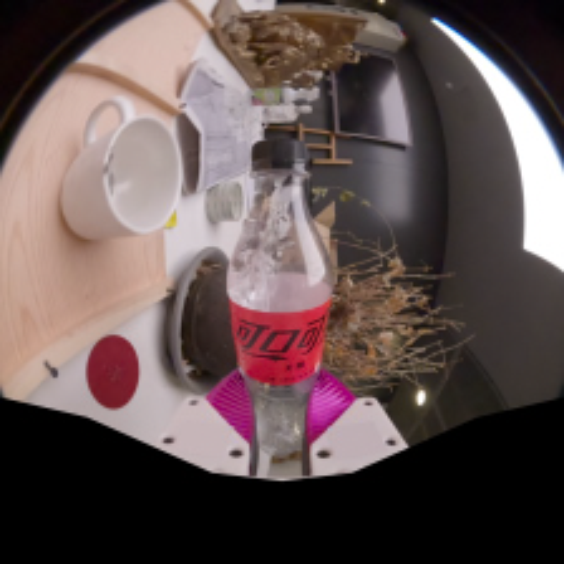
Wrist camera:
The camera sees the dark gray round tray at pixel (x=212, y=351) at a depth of 29.9 centimetres.
